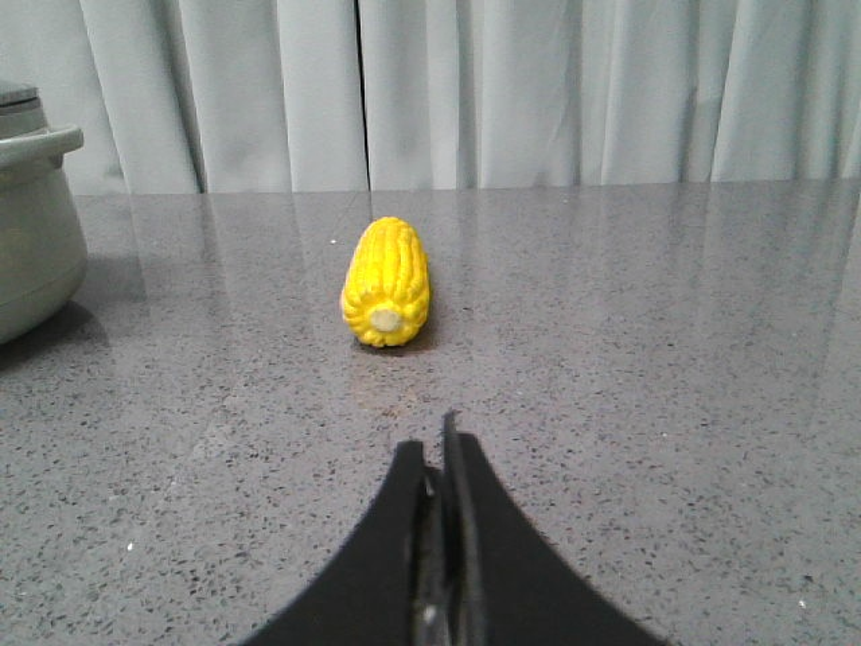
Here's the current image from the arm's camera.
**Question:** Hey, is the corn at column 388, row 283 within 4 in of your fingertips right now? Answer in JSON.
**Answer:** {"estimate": false}

